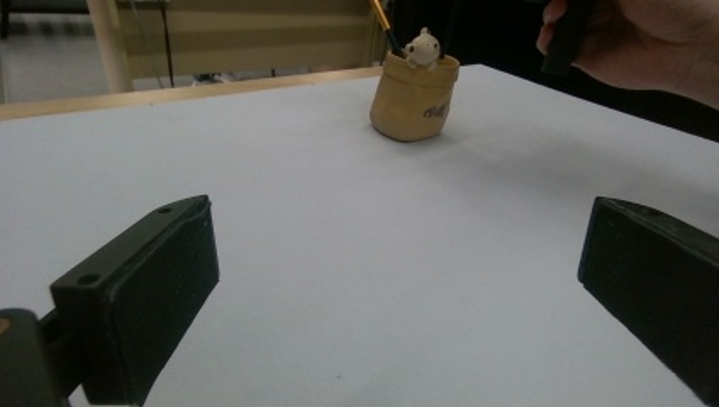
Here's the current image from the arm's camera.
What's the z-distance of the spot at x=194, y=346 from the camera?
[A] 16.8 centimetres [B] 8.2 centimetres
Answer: A
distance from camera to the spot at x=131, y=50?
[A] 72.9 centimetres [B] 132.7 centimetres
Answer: B
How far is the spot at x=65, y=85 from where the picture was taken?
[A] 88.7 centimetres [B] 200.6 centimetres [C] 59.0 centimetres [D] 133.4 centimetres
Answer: B
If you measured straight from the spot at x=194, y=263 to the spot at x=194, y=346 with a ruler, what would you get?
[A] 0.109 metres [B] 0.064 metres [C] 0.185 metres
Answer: A
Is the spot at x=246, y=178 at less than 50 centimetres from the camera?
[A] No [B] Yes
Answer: B
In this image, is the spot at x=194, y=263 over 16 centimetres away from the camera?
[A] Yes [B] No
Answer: B
